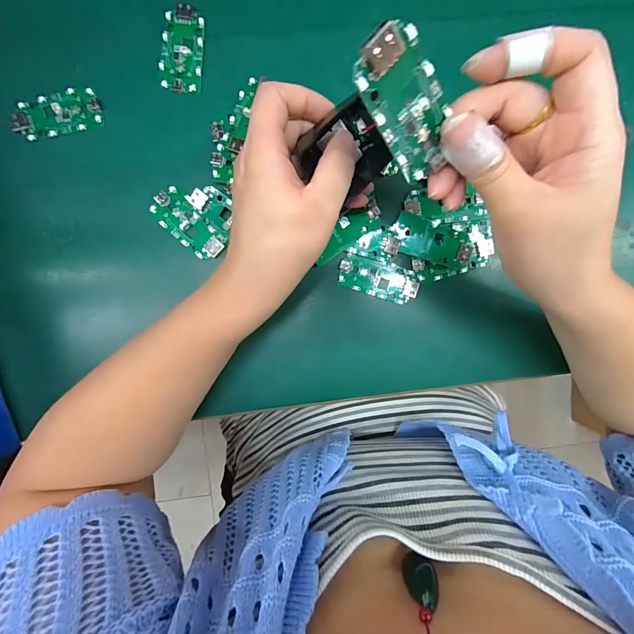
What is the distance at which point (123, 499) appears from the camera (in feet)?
0.740

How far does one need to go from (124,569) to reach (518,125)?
28.6cm

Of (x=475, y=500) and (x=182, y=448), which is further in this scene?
(x=182, y=448)

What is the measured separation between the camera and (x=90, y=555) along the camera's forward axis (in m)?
0.191

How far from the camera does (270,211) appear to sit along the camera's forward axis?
17.9 cm

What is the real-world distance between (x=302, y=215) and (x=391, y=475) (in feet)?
0.592

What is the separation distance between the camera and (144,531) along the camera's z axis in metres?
0.218

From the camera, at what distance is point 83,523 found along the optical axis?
20.2 centimetres

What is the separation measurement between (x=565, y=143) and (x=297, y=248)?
0.428ft

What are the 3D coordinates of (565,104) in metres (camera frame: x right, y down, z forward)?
(0.102, -0.087, 0.135)

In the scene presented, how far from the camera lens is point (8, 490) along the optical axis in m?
0.226

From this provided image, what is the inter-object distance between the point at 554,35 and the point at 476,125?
3.9cm

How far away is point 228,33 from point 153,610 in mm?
369

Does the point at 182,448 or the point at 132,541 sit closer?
the point at 132,541

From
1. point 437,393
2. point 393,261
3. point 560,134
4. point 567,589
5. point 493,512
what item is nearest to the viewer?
point 560,134

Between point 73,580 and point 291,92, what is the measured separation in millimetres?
264

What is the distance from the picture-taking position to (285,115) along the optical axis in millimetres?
188

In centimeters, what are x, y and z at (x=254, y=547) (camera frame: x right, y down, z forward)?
(-3.3, 12.6, 20.6)

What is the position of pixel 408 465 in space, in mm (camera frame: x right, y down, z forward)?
(64, 102, 249)

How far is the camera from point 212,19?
268 millimetres

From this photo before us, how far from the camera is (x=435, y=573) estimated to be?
186 millimetres

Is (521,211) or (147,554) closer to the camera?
(521,211)

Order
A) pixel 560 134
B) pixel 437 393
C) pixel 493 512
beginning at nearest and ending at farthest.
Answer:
1. pixel 560 134
2. pixel 493 512
3. pixel 437 393
